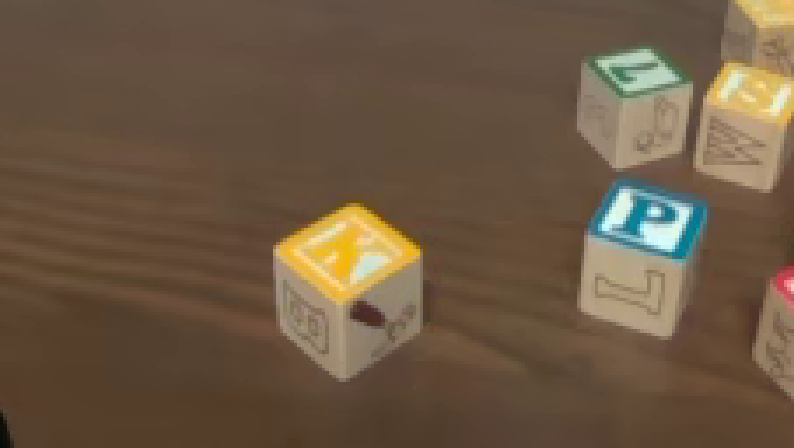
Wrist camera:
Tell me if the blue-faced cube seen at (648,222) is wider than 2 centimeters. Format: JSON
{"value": true}
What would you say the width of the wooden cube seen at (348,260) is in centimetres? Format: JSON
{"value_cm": 4.3}
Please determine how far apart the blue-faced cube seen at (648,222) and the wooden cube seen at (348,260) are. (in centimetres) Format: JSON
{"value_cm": 8.7}
